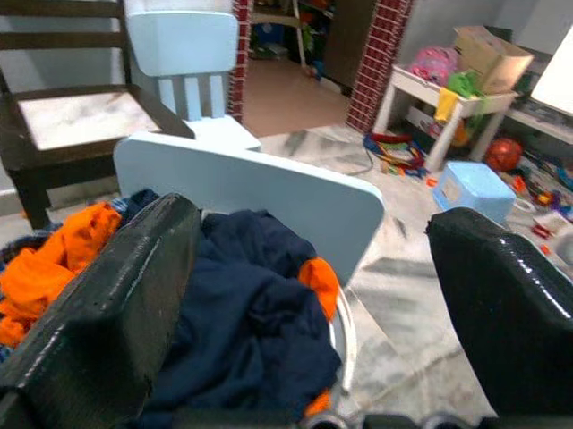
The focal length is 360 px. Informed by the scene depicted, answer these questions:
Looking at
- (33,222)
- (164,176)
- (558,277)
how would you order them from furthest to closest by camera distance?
(33,222) → (164,176) → (558,277)

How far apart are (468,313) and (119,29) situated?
4.063 feet

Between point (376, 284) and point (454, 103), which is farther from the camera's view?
point (454, 103)

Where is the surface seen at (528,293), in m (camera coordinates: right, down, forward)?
(0.043, 0.014, 0.064)

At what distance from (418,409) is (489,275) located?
3.303 ft

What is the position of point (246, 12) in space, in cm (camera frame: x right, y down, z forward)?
(-14.4, -72.3, 128.5)

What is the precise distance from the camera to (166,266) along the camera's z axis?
0.247 feet

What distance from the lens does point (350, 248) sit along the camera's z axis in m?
0.512

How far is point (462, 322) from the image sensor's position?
8.5cm

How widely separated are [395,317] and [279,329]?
0.862 metres

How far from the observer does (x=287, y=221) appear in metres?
0.510

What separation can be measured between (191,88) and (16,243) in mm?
1037

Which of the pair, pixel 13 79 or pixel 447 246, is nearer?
pixel 447 246

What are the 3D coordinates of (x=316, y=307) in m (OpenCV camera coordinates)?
(0.030, 0.096, 0.361)

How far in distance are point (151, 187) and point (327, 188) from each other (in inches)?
9.96

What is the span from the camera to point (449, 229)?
90 mm

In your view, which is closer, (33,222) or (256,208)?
(256,208)

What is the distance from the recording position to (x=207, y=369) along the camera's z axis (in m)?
0.298

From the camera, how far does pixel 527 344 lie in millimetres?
64

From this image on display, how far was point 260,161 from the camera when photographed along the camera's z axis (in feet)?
1.581

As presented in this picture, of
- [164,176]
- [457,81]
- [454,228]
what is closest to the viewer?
[454,228]

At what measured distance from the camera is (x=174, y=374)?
0.291 metres

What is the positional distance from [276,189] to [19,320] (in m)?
0.310
